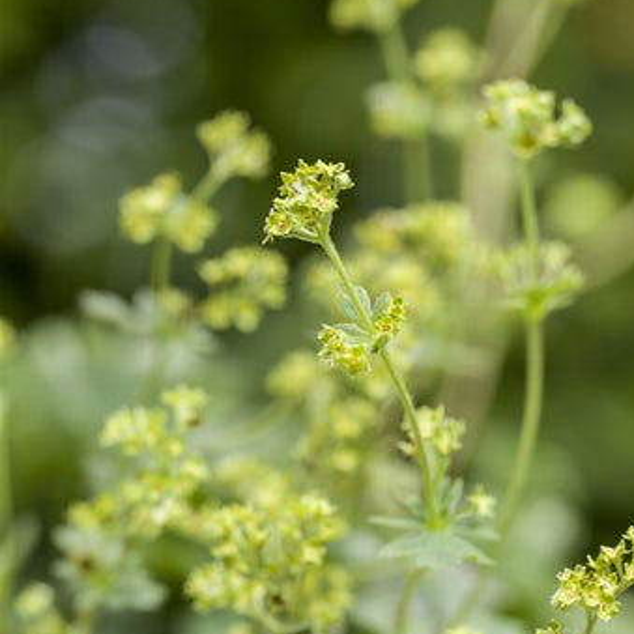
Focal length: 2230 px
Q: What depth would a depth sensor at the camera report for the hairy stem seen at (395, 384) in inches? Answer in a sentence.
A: It's 16.4 inches away.
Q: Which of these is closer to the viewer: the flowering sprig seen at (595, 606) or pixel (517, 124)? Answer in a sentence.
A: The flowering sprig seen at (595, 606) is nearer.
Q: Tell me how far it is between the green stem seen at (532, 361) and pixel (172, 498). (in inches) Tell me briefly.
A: roughly 3.2 inches
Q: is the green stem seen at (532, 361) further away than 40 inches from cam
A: no
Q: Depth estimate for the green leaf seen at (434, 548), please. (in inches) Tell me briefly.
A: About 17.2 inches.
